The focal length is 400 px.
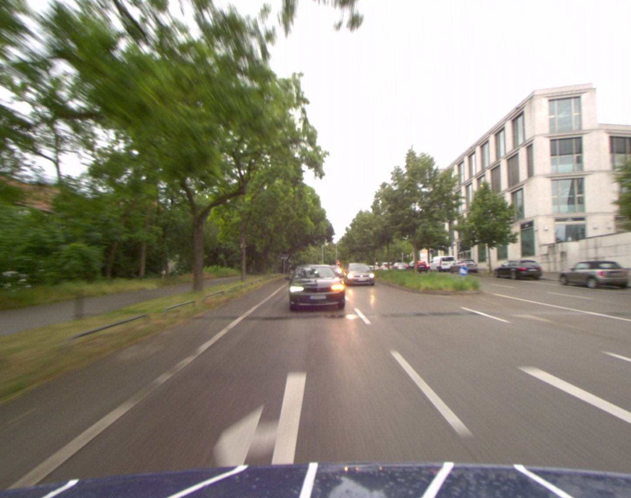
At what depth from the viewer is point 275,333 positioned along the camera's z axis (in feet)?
30.4

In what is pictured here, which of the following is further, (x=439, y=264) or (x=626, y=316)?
(x=439, y=264)

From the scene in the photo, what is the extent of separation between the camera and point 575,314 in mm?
11598

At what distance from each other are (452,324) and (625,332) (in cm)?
355

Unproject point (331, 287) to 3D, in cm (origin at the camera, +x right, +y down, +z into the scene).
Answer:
(53, 134, 1356)

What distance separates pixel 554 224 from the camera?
38.3 m

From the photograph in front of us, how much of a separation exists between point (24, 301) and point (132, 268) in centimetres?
1115

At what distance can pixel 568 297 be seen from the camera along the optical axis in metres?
17.0

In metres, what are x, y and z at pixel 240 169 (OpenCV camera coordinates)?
(-2.98, -3.10, 15.89)

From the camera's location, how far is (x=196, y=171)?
7.74m

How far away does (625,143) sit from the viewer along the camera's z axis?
38.6 meters

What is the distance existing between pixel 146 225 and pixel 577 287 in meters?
25.2

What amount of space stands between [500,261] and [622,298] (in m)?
32.1

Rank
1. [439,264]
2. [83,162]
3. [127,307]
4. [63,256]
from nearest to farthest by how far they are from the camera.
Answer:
[83,162]
[127,307]
[63,256]
[439,264]

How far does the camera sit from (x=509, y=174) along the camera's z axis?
45.4 meters

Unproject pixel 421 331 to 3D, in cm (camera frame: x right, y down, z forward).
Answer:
(241, 190, 911)

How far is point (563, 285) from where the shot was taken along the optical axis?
23.0 meters

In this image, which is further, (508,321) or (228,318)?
(228,318)

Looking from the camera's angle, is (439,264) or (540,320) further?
(439,264)

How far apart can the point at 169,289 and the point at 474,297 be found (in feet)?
52.5

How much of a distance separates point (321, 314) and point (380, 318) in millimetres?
1840

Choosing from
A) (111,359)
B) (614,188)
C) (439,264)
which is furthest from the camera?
(439,264)

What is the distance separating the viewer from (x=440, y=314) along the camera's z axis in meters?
11.6
